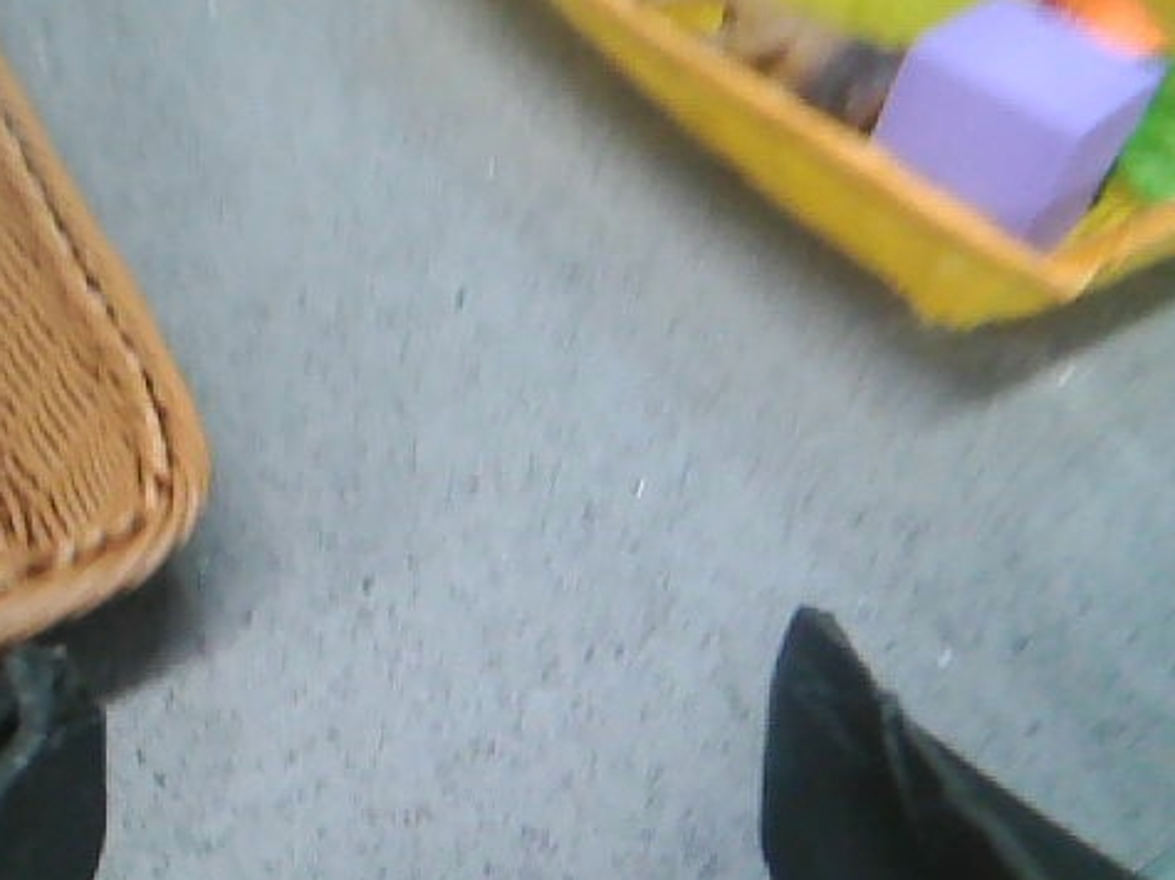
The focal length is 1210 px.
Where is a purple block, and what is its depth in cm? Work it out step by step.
Pixel: (1010, 110)
Endpoints: (916, 46), (1111, 162)
Size in pixels = sqrt((1111 - 916)^2 + (162 - 46)^2) = 227 px
Real size: about 7.5 cm
Distance from the camera = focal length * real size / size in pixels = 1210 * 7.5 / 227 = 40.0 cm
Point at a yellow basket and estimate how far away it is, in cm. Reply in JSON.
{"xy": [961, 270], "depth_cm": 35.4}
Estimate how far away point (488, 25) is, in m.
0.512
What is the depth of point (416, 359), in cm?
38.2
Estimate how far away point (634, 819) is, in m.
0.288
